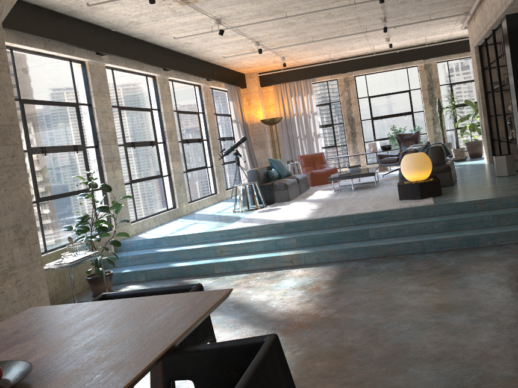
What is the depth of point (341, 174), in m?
10.520
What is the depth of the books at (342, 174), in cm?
1052.6
